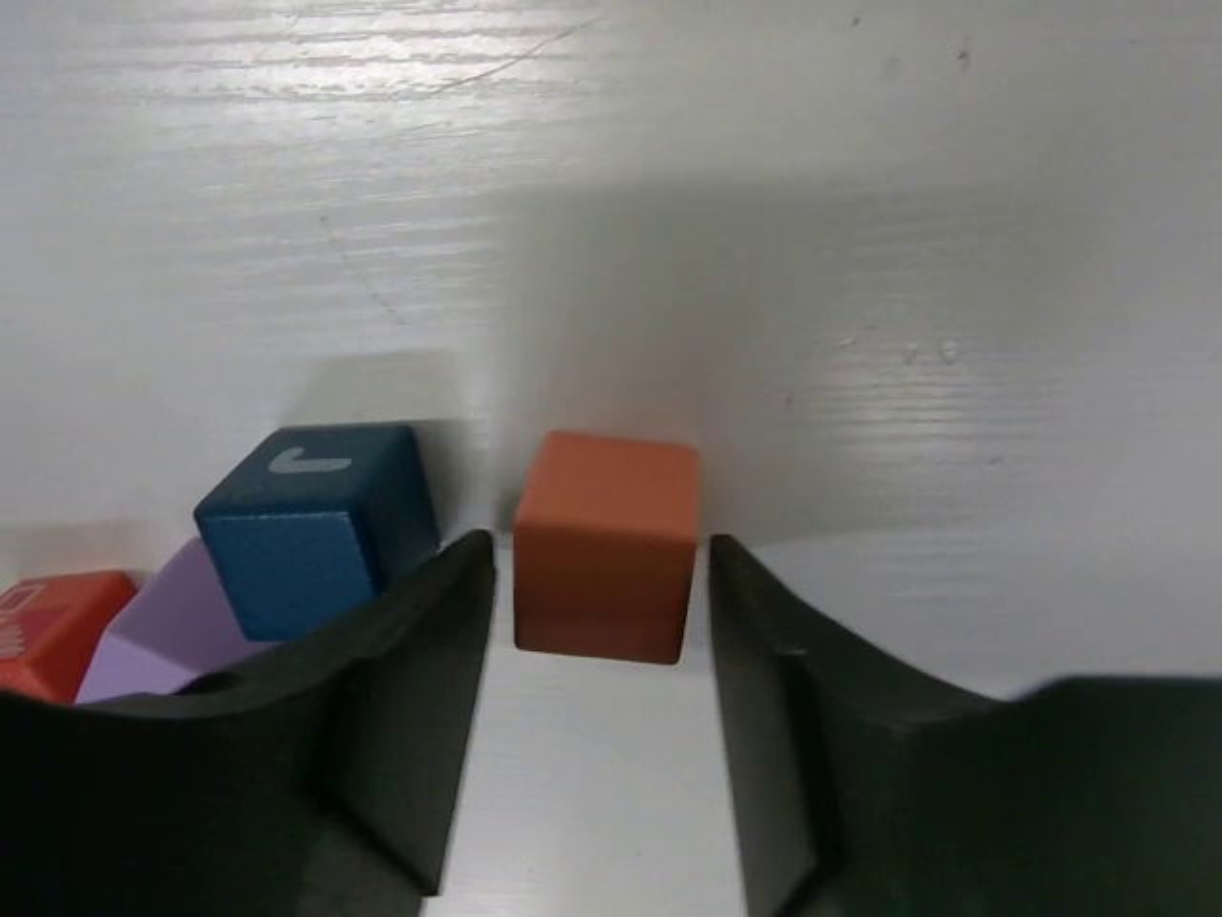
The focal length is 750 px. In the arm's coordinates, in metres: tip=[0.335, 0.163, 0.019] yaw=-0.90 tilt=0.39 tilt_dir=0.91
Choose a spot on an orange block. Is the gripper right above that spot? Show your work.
Orange block: pixel (608, 545)
Spot straight below the gripper: (598, 549)
Error right in the picture ≈ 0.005 m
Error up in the picture ≈ 0.019 m
Picture right, in the arm's axes = (cos(yaw), sin(yaw)) = (cos(-0.90), sin(-0.90)) = (0.622, -0.783)
Picture up, in the arm's axes = (-sin(yaw), cos(yaw)) = (0.783, 0.622)
Move = error right × picture right + error up × picture up = 0.005 × (0.622, -0.783) + 0.019 × (0.783, 0.622) = (0.018, 0.008) m
Target = tip + move = (0.335, 0.163) + (0.018, 0.008) = (0.353, 0.171) m
Distance to move = √(0.018² + 0.008²) = 0.01970 m
Lined up (within 0.02 m)? 0.01970 < 0.02, so yes
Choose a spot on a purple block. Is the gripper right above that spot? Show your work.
Purple block: pixel (144, 640)
Spot straight below the gripper: (598, 549)
Error right in the picture ≈ -0.084 m
Error up in the picture ≈ -0.010 m
Picture right, in the arm's axes = (cos(yaw), sin(yaw)) = (cos(-0.90), sin(-0.90)) = (0.622, -0.783)
Picture up, in the arm's axes = (-sin(yaw), cos(yaw)) = (0.783, 0.622)
Move = error right × picture right + error up × picture up = -0.084 × (0.622, -0.783) + (-0.010) × (0.783, 0.622) = (-0.060, 0.060) m
Target = tip + move = (0.335, 0.163) + (-0.060, 0.060) = (0.275, 0.223) m
Distance to move = √((-0.060)² + 0.060²) = 0.085 m
Lined up (within 0.02 m)? 0.085 ≥ 0.02, so no
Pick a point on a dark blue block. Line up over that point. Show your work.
Dark blue block: pixel (316, 526)
Spot straight below the gripper: (598, 549)
Error right in the picture ≈ -0.042 m
Error up in the picture ≈ 0.019 m
Picture right, in the arm's axes = (cos(yaw), sin(yaw)) = (cos(-0.90), sin(-0.90)) = (0.622, -0.783)
Picture up, in the arm's axes = (-sin(yaw), cos(yaw)) = (0.783, 0.622)
Move = error right × picture right + error up × picture up = -0.042 × (0.622, -0.783) + 0.019 × (0.783, 0.622) = (-0.011, 0.045) m
Target = tip + move = (0.335, 0.163) + (-0.011, 0.045) = (0.324, 0.208) m
Distance to move = √((-0.011)² + 0.045²) = 0.046 m
Lined up already (within 0.02 m)? 0.046 ≥ 0.02, so no
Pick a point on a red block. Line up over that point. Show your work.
Red block: pixel (48, 633)
Spot straight below the gripper: (598, 549)
Error right in the picture ≈ -0.112 m
Error up in the picture ≈ -0.017 m
Picture right, in the arm's axes = (cos(yaw), sin(yaw)) = (cos(-0.90), sin(-0.90)) = (0.622, -0.783)
Picture up, in the arm's axes = (-sin(yaw), cos(yaw)) = (0.783, 0.622)
Move = error right × picture right + error up × picture up = -0.112 × (0.622, -0.783) + (-0.017) × (0.783, 0.622) = (-0.083, 0.077) m
Target = tip + move = (0.335, 0.163) + (-0.083, 0.077) = (0.252, 0.240) m
Distance to move = √((-0.083)² + 0.077²) = 0.113 m
Lined up already (within 0.02 m)? 0.113 ≥ 0.02, so no
